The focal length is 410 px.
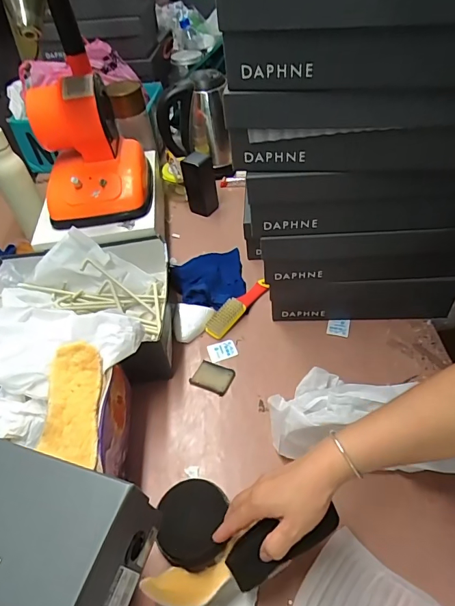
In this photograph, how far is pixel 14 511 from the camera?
0.310m

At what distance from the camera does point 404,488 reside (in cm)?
51.9

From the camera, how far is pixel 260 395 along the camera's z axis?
62.6 centimetres

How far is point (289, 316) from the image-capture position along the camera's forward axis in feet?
2.326

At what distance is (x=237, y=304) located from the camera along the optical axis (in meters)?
0.722

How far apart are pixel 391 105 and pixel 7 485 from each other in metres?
0.495

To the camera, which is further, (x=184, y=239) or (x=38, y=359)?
(x=184, y=239)

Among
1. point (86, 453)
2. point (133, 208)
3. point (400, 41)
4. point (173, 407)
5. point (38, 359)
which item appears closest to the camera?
point (400, 41)

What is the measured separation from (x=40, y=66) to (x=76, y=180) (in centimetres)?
42.9

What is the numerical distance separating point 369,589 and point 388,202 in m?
0.451

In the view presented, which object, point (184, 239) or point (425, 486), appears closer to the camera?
point (425, 486)

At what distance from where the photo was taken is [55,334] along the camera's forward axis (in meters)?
0.523

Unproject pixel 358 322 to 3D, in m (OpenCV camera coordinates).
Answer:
(0.226, 0.034, 0.705)

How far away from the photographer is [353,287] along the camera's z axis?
0.646 metres

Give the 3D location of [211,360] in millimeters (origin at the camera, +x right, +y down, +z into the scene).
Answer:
(-26, 94, 675)

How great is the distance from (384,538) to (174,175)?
0.779m

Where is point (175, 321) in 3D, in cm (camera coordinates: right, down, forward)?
(-8.9, 3.1, 71.6)

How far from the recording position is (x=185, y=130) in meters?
0.991

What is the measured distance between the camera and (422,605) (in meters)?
0.432

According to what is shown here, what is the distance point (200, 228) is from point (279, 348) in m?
0.363

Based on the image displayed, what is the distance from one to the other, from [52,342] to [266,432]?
1.022 feet

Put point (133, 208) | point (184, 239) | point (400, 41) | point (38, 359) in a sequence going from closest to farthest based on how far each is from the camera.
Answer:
point (400, 41), point (38, 359), point (133, 208), point (184, 239)

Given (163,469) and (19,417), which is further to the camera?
(163,469)
